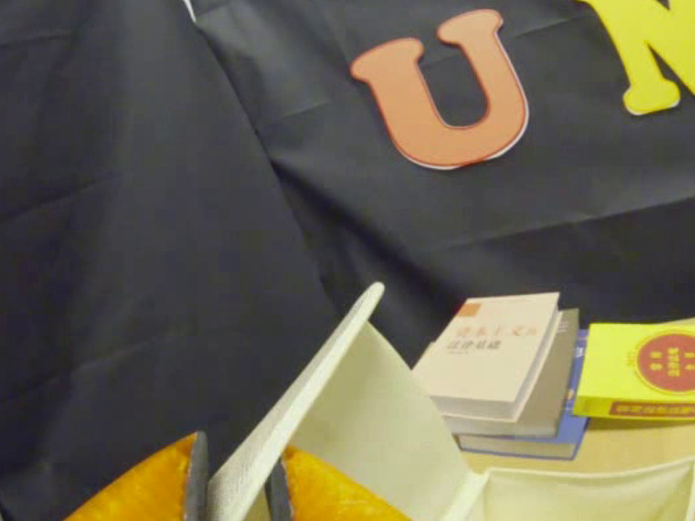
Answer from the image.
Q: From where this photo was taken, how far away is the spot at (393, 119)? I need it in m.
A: about 0.840 m
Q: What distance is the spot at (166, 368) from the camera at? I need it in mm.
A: about 799 mm
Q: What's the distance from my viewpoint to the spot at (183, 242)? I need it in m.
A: about 0.821 m
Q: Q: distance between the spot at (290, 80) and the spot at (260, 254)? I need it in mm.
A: about 466 mm
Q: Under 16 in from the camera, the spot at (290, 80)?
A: no
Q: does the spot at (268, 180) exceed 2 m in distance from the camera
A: no
